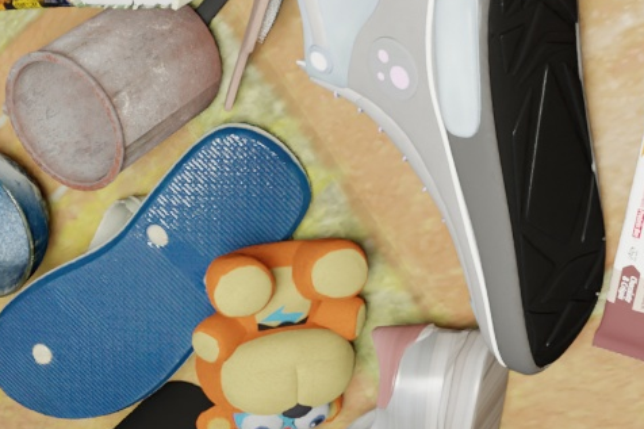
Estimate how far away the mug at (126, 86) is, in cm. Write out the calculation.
Endpoints: (24, 150), (199, 15)
Physical size ≈ 13.6 cm
Size in pixels = sqrt((199 - 24)^2 + (150 - 15)^2) = 221 px
Focal length ≈ 1240 px
Depth = focal length * physical size / size in pixels = 1240 * 13.6 / 221 = 76.3 cm
